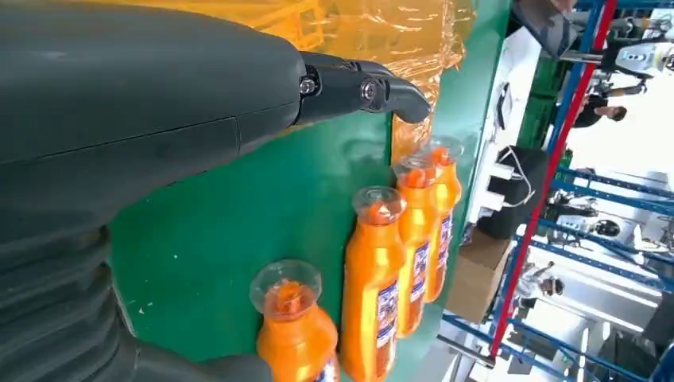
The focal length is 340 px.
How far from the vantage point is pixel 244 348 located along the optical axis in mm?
329

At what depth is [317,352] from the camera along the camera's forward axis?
0.321m

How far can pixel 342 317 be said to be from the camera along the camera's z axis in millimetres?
474

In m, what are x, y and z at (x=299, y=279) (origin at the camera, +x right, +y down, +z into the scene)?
(-0.041, 0.081, 0.320)

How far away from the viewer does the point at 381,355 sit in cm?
47.8

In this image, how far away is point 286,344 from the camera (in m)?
0.309

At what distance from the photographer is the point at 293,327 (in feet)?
1.000

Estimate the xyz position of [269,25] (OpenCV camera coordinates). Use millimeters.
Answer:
(-52, -117, 238)

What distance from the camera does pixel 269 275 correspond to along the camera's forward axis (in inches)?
12.42

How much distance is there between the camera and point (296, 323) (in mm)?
304

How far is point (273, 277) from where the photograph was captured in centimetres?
31.5
